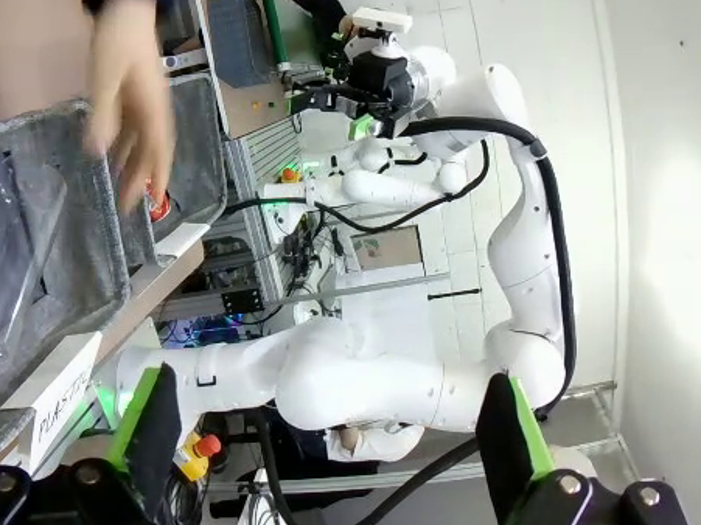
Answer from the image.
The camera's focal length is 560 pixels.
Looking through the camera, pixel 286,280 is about 84.8 in away.
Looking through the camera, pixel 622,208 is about 126.1 in away.
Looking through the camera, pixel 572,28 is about 114.1 in away.
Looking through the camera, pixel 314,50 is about 87.3 in away.
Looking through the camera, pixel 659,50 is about 92.4 in away.
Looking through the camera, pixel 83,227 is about 21.3 in away.
